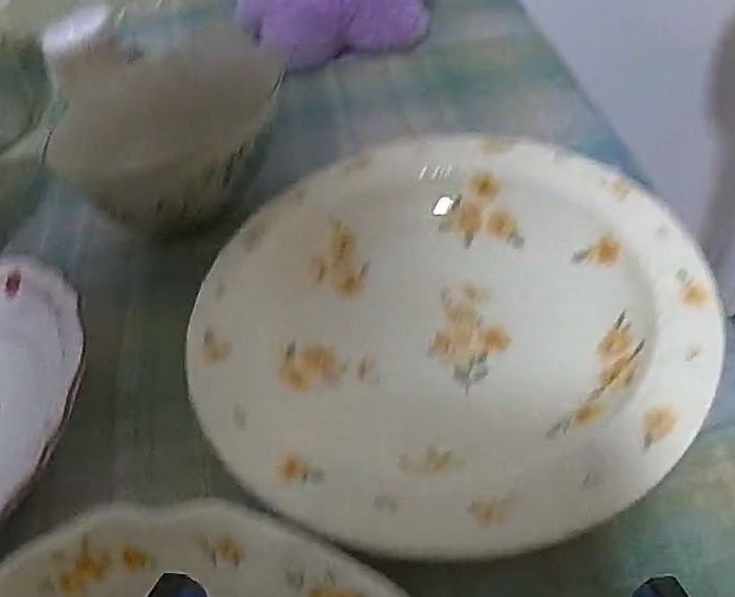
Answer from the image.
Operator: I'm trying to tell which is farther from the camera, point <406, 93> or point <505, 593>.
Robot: point <406, 93>
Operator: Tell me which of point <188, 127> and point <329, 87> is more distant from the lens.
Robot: point <329, 87>
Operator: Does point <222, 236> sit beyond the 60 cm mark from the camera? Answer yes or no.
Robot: no
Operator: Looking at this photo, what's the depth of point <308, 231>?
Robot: ~29.4 cm
